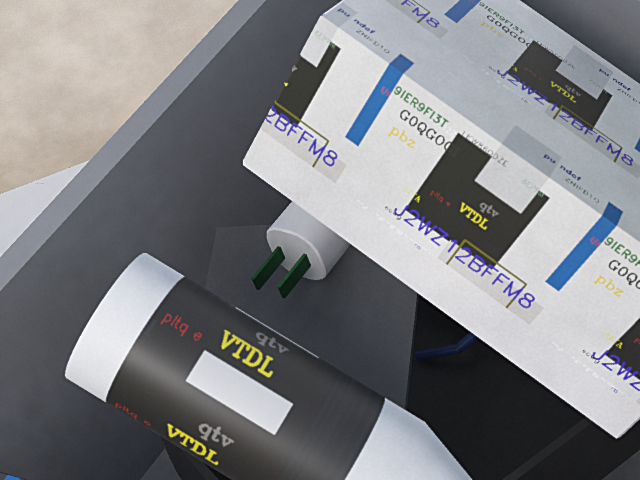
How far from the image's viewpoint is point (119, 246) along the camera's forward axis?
42.9 centimetres

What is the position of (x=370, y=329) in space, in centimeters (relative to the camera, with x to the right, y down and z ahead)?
(1.9, 3.3, 40.1)

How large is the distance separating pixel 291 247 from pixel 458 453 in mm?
103

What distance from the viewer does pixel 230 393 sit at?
0.324 m

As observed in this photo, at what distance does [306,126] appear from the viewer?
348 millimetres

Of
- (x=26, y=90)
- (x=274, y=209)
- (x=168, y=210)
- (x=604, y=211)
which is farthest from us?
(x=26, y=90)

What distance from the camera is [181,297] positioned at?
1.096 feet

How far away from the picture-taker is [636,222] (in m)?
0.325

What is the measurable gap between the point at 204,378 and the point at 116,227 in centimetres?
11.8

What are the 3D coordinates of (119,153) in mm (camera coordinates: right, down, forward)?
(-76, -33, 410)

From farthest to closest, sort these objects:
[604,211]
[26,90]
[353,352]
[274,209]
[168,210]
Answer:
1. [26,90]
2. [274,209]
3. [168,210]
4. [353,352]
5. [604,211]

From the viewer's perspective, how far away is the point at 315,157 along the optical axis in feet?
1.157

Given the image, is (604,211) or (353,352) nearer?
(604,211)

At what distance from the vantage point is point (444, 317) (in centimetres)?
48.5

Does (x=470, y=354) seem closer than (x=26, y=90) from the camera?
Yes

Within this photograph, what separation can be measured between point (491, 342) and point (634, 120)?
0.305 feet

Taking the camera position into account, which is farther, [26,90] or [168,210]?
[26,90]

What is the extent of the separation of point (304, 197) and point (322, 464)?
9.1 cm

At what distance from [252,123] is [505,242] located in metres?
0.167

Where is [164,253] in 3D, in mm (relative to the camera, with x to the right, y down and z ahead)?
(-66, 6, 456)

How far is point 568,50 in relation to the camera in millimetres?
389

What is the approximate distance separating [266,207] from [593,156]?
0.201 m

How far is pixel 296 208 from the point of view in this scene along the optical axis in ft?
1.351
